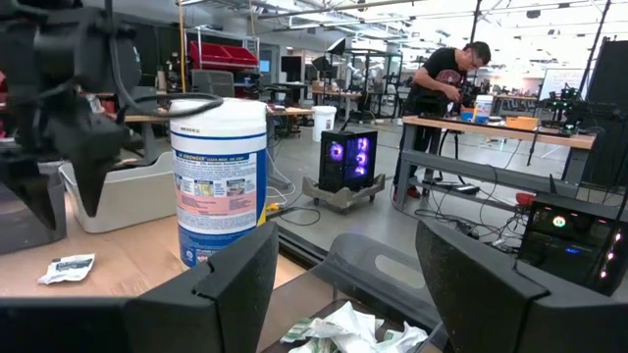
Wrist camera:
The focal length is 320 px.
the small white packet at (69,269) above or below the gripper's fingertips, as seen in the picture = below
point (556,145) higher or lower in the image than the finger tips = higher
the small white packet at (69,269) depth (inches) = 15.5
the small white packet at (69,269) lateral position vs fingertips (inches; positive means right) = -12.4
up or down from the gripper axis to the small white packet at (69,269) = down
